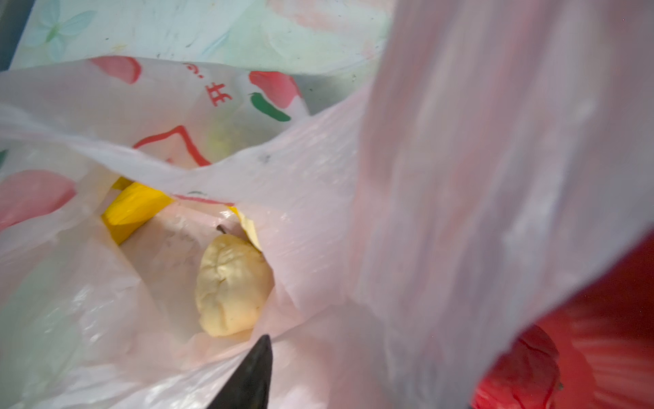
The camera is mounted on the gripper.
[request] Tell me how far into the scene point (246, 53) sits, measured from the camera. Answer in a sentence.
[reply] Point (246, 53) has a depth from the camera of 0.272 m.
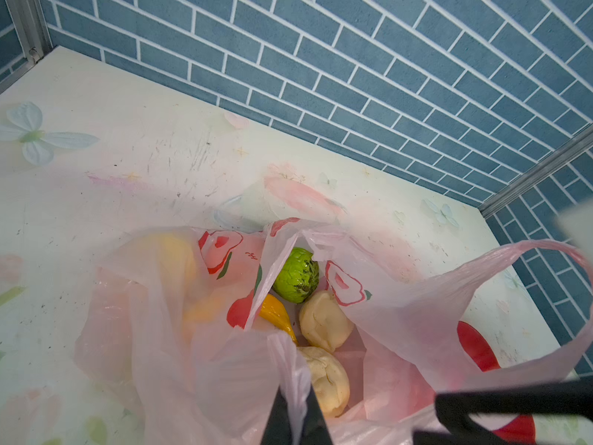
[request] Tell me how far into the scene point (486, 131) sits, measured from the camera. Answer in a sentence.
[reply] Point (486, 131) has a depth from the camera of 0.673 m.
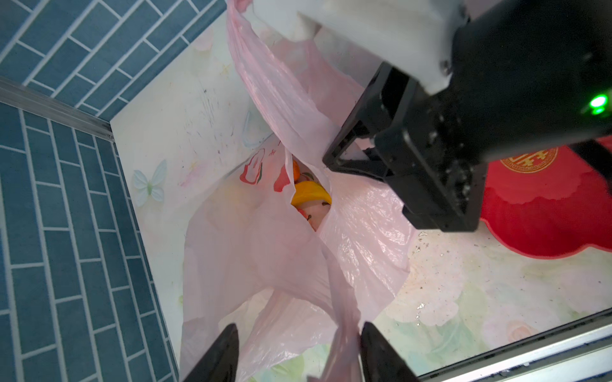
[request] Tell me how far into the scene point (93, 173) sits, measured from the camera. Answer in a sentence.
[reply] Point (93, 173) has a depth from the camera of 0.517 m.
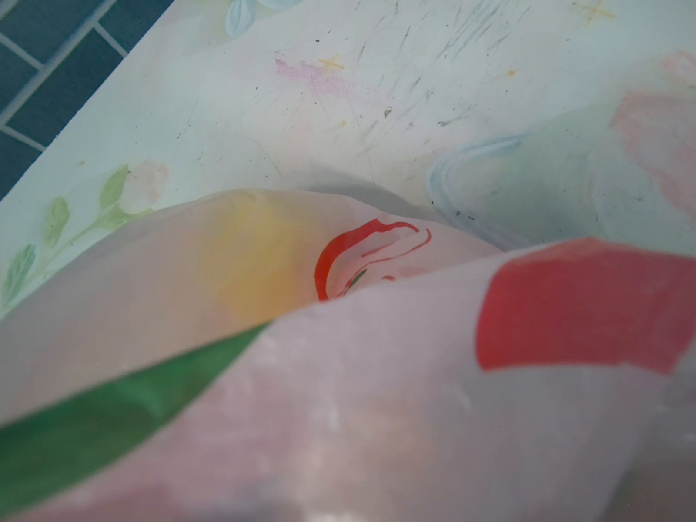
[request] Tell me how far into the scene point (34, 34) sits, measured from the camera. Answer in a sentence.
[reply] Point (34, 34) has a depth from the camera of 0.280 m.
